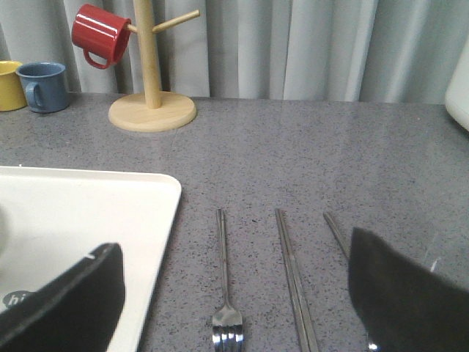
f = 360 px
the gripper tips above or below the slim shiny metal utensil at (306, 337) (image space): Above.
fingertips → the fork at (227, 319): 20 centimetres.
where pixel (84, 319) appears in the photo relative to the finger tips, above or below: Below.
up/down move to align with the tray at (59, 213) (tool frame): Down by 12 centimetres.
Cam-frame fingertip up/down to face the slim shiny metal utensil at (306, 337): Down.
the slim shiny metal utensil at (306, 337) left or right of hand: Right.
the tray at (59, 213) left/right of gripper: Left.
